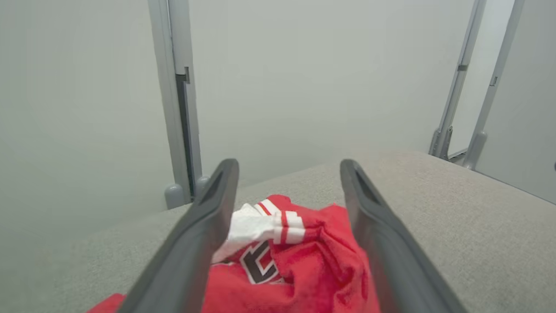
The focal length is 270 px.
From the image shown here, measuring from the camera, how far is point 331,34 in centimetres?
67.3

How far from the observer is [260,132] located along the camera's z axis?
0.687 meters

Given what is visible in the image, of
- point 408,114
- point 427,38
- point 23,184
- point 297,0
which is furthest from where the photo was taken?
point 408,114

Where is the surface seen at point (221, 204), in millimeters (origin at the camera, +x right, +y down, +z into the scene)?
(-17, 15, 85)

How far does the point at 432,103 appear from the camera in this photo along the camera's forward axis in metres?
1.024

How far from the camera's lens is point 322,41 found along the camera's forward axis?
2.199 ft

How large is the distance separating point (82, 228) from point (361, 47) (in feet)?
2.605

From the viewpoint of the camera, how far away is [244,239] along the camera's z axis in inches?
6.37

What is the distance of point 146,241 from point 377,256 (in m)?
0.290

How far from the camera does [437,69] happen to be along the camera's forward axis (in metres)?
0.955

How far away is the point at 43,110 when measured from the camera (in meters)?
0.458

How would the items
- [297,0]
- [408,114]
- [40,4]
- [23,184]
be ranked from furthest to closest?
[408,114]
[297,0]
[23,184]
[40,4]

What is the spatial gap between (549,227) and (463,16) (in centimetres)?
90.6

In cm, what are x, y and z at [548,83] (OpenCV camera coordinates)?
(92.7, -24.9, 82.1)

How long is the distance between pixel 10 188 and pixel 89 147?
0.140 meters

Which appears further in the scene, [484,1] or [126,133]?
[484,1]

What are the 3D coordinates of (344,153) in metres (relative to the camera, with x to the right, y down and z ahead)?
(0.218, -0.010, 0.869)

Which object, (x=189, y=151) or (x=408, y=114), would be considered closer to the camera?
(x=189, y=151)

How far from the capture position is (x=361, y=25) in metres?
0.707

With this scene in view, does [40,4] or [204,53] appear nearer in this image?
[40,4]

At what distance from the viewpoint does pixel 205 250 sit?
2.97 inches

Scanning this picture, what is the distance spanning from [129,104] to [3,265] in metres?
0.322

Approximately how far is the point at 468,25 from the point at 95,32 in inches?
46.37
